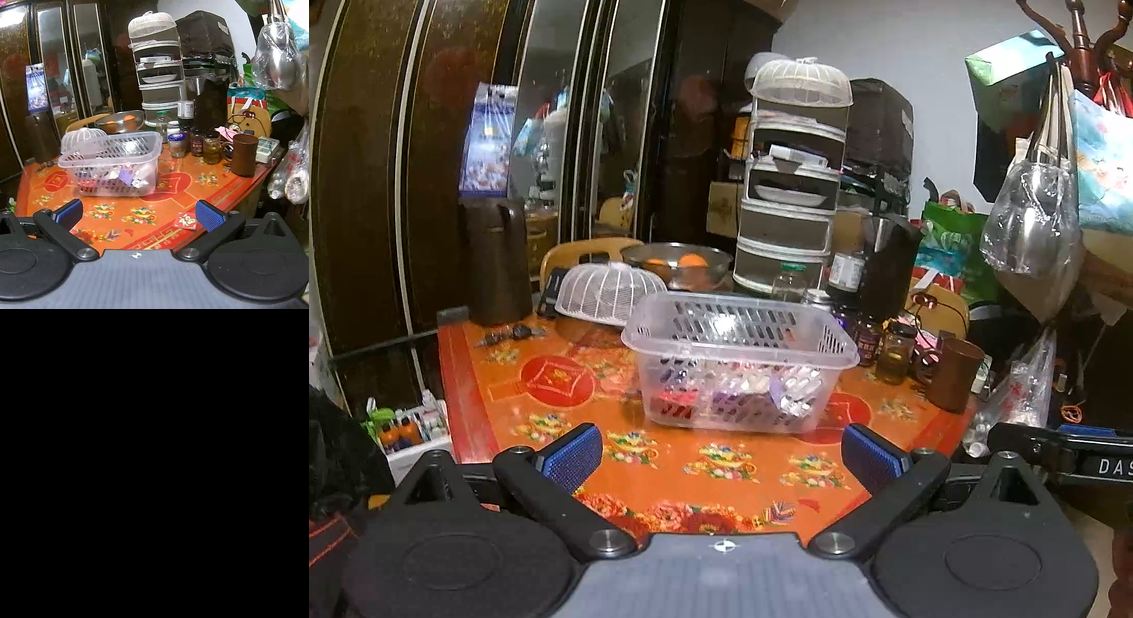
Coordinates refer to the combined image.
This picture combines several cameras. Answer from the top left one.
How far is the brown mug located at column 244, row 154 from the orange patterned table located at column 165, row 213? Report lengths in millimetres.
288 millimetres
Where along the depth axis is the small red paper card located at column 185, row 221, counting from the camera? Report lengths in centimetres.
38.1 centimetres
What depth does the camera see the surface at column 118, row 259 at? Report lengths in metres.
0.052 metres
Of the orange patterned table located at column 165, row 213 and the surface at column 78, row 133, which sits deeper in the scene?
the surface at column 78, row 133
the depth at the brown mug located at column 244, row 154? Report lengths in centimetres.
47.9 centimetres
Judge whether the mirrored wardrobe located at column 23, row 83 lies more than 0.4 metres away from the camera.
yes
